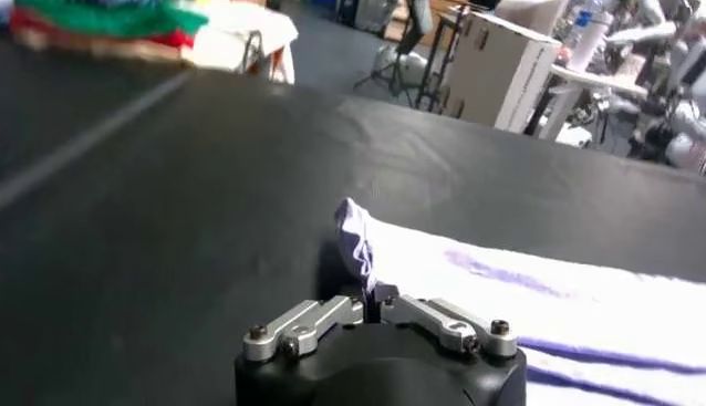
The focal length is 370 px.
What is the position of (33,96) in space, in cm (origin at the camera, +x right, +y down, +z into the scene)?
(-32.8, -10.9, 37.1)

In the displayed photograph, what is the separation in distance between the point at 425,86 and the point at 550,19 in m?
1.345

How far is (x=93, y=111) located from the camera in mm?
372

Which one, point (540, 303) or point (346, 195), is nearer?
point (540, 303)

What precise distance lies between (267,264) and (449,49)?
7.182 feet

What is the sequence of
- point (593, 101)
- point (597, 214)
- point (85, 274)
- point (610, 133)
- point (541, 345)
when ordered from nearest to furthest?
point (85, 274) < point (541, 345) < point (597, 214) < point (593, 101) < point (610, 133)

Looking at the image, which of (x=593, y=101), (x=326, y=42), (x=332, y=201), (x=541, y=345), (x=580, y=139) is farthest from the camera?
(x=326, y=42)

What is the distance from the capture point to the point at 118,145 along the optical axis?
1.081 ft

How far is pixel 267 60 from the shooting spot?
104.1cm

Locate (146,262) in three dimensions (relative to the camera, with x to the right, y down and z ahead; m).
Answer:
(-0.131, 0.038, 0.230)

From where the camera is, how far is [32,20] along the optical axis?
483mm

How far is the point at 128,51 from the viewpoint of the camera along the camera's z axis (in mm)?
517

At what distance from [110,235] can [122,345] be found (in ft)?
0.295

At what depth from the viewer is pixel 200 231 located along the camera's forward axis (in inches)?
10.34

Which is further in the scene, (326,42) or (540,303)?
(326,42)

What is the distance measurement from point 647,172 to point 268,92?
0.598 meters

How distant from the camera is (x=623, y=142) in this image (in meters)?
3.407

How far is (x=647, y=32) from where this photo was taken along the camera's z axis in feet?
7.246

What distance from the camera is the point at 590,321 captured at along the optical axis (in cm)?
24.9

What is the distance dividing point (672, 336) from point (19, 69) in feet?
2.215

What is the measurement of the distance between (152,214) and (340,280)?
147 mm

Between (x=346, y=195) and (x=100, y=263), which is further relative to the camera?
(x=346, y=195)

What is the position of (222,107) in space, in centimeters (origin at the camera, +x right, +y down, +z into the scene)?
(-15.8, -11.5, 43.9)
